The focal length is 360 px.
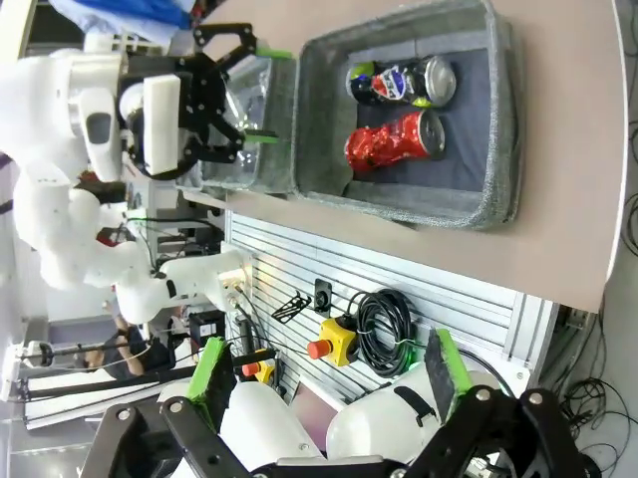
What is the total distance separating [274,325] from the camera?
1000 mm

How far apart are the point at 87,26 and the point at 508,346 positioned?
5.558 feet

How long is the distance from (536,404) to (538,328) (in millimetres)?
435

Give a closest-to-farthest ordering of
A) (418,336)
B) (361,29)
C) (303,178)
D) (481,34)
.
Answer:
(481,34) < (361,29) < (303,178) < (418,336)

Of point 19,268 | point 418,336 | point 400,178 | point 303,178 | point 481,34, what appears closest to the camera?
point 481,34

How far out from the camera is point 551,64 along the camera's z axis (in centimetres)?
27.5

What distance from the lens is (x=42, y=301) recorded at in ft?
14.416

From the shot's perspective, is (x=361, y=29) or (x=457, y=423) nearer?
(x=457, y=423)

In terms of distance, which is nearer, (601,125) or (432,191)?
(601,125)

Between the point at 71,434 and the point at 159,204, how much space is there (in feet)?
7.968

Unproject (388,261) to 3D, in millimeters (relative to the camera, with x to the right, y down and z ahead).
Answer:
(127, 29, 661)

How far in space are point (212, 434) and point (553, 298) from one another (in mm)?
342

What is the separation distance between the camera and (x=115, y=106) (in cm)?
26.5

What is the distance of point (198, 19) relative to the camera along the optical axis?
3.667 feet

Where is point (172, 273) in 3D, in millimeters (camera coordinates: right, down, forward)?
(-431, 81, 1006)

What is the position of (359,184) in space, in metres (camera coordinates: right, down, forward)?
(0.055, -0.085, 0.496)

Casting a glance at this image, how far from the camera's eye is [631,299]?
821 millimetres

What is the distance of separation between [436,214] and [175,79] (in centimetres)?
30.0

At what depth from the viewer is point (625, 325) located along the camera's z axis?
0.834m

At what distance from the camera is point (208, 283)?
41.56 inches

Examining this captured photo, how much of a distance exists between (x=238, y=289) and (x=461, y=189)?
822mm

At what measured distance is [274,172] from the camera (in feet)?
1.746

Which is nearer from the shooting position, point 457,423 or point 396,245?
point 457,423
